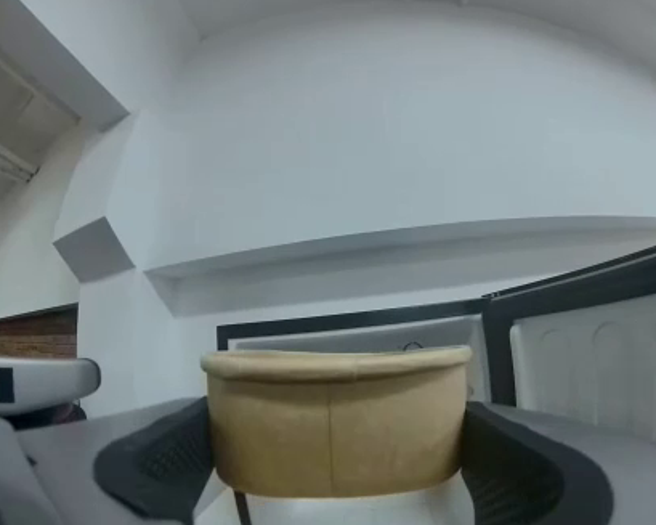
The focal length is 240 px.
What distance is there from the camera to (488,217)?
62.2 centimetres

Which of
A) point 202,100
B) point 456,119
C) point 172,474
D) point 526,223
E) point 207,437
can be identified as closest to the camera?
point 172,474

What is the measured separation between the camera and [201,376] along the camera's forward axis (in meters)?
0.777

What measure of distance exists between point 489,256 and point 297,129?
2.655ft

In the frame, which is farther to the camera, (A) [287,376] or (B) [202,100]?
(B) [202,100]

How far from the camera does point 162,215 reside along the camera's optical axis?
0.811 meters

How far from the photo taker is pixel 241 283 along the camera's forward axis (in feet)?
2.807

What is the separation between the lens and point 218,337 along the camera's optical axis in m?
0.350

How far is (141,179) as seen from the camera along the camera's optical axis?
2.587 ft

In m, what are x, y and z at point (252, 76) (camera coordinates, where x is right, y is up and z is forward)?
(-0.350, 0.860, 0.972)

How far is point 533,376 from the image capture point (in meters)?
0.189

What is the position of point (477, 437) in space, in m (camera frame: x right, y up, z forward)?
(0.046, -0.053, 0.055)

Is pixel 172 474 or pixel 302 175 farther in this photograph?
pixel 302 175

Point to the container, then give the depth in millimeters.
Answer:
(336, 421), 56 millimeters

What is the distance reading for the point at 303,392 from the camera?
5.8cm

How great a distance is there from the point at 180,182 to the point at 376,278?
80.6 cm

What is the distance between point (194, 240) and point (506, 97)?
4.237ft

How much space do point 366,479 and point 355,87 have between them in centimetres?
109.1
